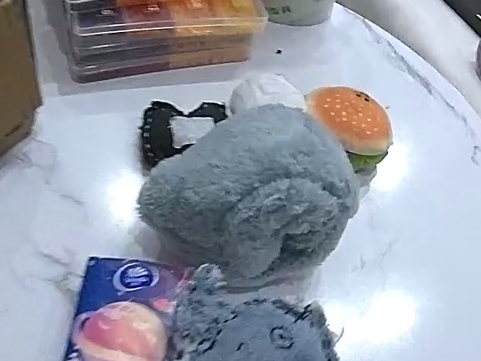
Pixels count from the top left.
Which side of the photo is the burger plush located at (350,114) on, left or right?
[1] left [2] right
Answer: 2
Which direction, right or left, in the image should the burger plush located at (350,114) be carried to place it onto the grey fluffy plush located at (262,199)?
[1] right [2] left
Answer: 2
